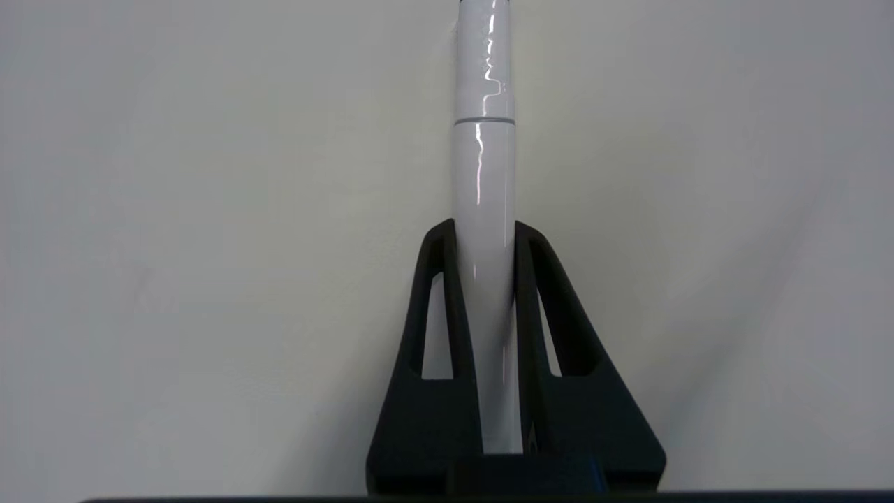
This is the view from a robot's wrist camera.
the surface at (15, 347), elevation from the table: 0mm
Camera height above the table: 132mm
